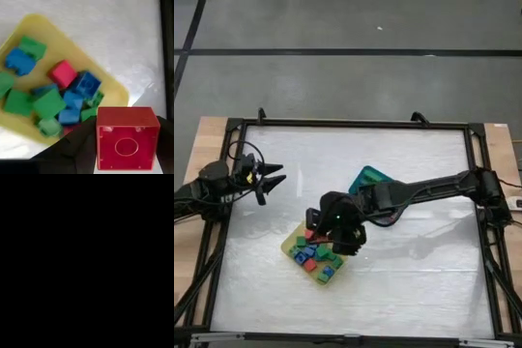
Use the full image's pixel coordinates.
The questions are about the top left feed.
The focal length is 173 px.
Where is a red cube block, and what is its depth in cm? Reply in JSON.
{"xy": [126, 138], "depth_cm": 9.0}
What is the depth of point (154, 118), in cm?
9.5
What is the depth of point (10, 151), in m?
0.24
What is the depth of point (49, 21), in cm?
26.4
